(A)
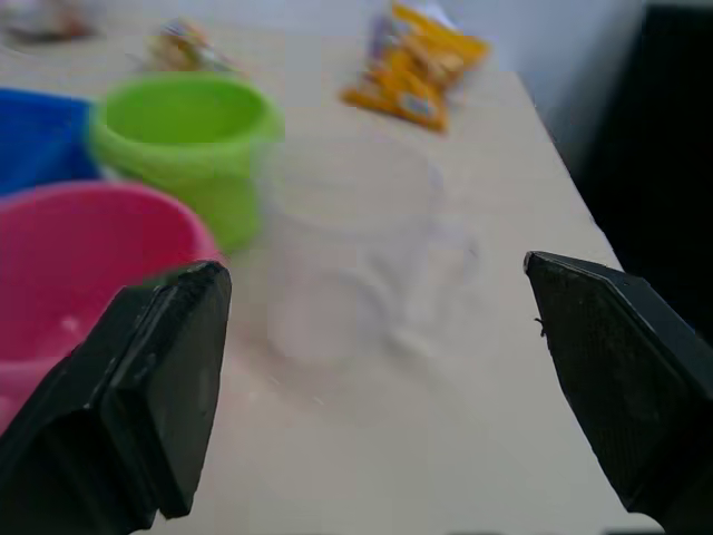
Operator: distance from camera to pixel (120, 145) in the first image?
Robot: 220 millimetres.
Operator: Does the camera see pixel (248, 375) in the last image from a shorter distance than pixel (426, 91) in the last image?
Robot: Yes.
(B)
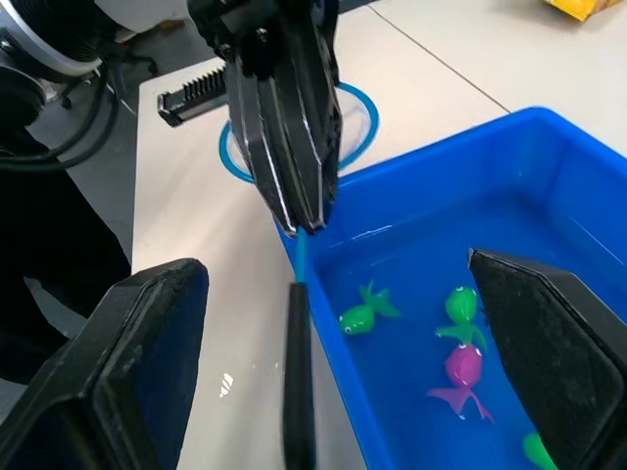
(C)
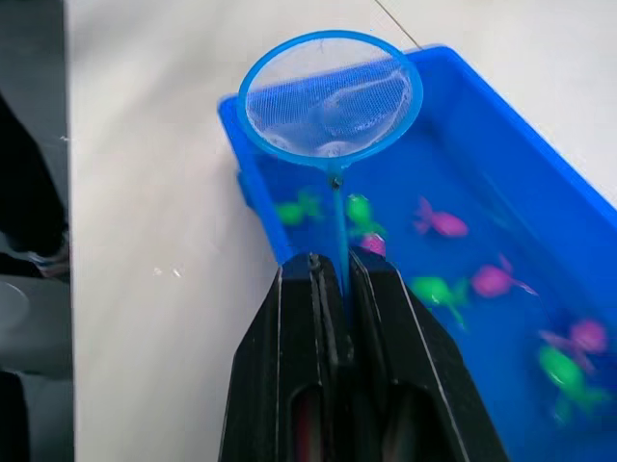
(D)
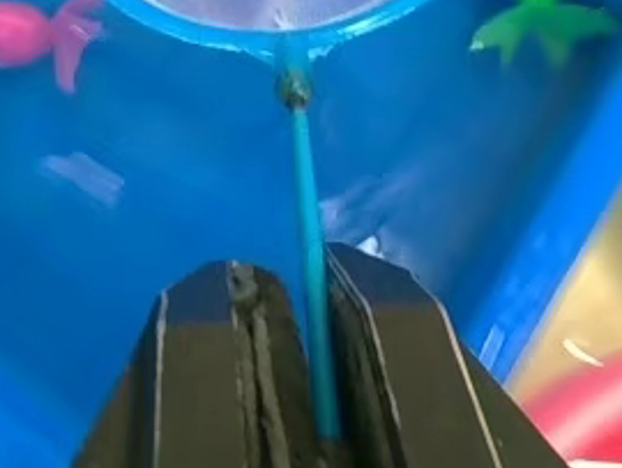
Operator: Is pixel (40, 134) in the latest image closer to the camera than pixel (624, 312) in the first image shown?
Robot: No.
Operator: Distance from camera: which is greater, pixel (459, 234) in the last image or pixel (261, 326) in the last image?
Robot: Pixel (459, 234) in the last image.
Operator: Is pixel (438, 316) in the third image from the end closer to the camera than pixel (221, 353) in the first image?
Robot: No.
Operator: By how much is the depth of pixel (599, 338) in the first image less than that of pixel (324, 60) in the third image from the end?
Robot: 57 millimetres.
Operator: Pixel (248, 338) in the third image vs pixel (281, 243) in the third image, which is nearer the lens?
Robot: Pixel (248, 338) in the third image.
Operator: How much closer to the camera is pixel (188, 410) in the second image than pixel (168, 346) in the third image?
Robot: 166 millimetres.
